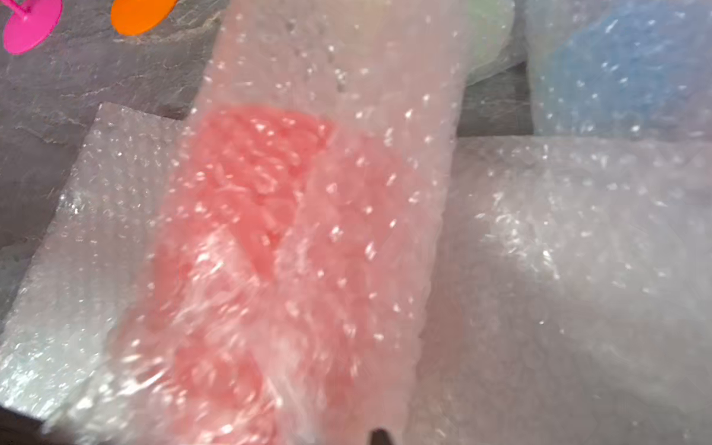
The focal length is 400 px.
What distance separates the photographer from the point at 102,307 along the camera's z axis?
0.735 ft

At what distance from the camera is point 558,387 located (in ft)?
0.529

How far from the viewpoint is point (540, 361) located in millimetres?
166

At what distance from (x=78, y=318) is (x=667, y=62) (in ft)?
0.980

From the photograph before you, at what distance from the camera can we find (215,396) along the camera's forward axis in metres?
0.101

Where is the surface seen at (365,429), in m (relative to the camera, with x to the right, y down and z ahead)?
(0.002, 0.048, 0.099)

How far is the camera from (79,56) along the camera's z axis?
0.360 metres

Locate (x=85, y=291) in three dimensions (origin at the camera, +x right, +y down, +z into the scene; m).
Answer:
(-0.161, 0.038, 0.229)

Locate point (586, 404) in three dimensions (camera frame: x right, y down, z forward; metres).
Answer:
(0.088, 0.065, 0.156)

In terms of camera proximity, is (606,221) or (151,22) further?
(151,22)

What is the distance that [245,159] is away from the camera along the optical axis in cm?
12.3

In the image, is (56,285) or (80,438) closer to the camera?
(80,438)

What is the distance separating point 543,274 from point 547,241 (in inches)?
0.51

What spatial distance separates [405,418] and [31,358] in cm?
21.3

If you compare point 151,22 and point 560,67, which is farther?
point 151,22

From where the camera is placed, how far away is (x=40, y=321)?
0.225 metres

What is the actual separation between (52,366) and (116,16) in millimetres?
296

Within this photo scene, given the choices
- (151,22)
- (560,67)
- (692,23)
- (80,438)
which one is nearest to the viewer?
(80,438)

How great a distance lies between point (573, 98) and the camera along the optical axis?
162 mm

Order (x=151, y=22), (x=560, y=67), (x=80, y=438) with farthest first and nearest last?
(x=151, y=22), (x=560, y=67), (x=80, y=438)

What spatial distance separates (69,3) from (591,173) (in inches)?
19.16

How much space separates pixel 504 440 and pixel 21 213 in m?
0.376

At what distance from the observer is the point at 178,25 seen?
335 mm
